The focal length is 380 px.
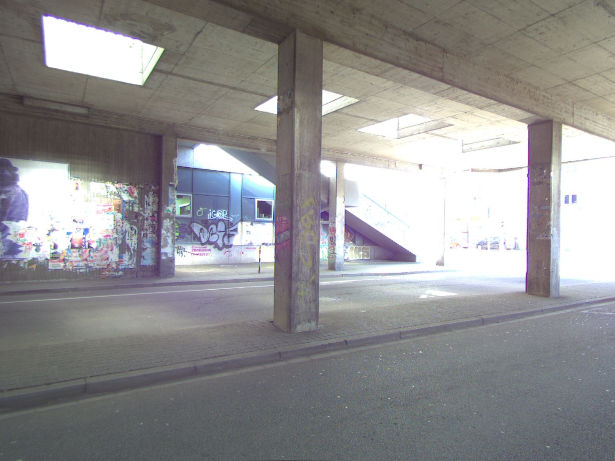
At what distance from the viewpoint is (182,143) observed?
15879mm

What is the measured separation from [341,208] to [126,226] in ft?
34.3

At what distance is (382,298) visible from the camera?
8.62 metres

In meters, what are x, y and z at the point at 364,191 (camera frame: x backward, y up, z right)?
(-21.78, 2.14, 3.25)

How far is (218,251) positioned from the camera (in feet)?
55.6

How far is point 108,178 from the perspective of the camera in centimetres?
1132

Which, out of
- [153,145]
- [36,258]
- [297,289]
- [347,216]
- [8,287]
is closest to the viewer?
[297,289]

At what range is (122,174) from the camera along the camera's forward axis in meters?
11.6

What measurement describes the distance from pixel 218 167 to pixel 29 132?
763cm

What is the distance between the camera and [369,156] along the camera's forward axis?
17100mm

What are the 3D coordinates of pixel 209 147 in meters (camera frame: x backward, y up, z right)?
(-16.60, 3.54, -4.35)

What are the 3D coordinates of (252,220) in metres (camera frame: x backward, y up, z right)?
(-17.86, 0.44, -2.61)

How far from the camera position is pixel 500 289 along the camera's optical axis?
9.85m

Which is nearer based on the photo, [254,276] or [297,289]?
[297,289]

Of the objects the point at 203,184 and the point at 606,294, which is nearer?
the point at 606,294

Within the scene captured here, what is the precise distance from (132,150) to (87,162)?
1336 millimetres

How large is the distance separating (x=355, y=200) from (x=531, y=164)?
9956 millimetres

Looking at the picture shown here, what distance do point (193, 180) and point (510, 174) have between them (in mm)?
45797

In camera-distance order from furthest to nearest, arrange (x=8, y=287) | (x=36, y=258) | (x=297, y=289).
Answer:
(x=36, y=258) → (x=8, y=287) → (x=297, y=289)

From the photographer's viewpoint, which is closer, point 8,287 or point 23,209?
point 8,287

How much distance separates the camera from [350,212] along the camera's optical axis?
62.2ft

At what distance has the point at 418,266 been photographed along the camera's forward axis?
17802mm

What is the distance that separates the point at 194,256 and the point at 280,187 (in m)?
12.0
